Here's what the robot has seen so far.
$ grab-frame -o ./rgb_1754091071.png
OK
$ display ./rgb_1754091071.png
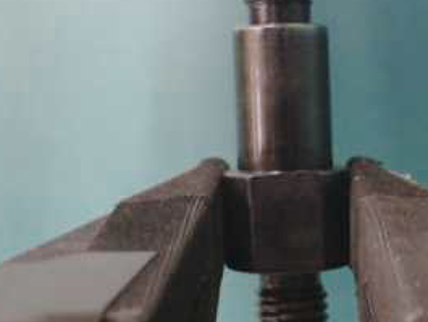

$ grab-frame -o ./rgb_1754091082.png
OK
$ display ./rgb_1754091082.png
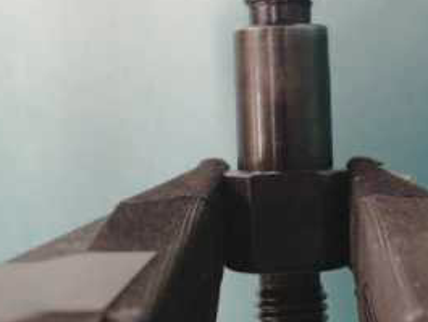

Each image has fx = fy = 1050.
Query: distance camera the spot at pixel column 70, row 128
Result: 23.9 cm
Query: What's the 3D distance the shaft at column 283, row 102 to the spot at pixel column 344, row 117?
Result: 7.0 cm
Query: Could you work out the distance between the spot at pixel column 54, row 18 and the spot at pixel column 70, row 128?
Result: 2.8 cm
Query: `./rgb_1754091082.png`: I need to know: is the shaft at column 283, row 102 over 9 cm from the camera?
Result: yes
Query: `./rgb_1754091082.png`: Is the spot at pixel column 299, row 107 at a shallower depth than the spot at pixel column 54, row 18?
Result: yes
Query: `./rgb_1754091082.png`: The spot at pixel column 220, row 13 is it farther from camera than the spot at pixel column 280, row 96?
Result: yes
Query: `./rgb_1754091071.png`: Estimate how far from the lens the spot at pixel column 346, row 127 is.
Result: 19.7 cm
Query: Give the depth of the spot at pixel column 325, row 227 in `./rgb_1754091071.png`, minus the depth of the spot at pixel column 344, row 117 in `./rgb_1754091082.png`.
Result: -7.0 cm
